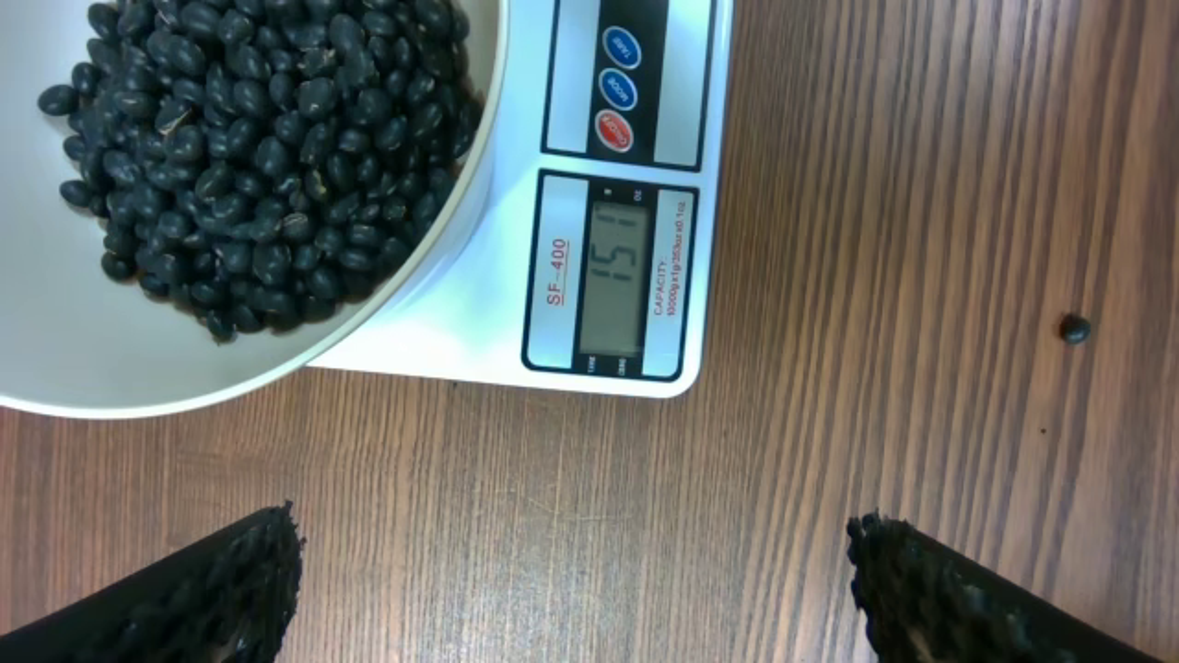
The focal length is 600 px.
To fit around the display at [612, 304], the fingers should spread 19 millimetres.
The actual length of the display at [612, 304] is close to 51 millimetres.
The z-distance from the camera to the bowl at [107, 356] is 150 millimetres.
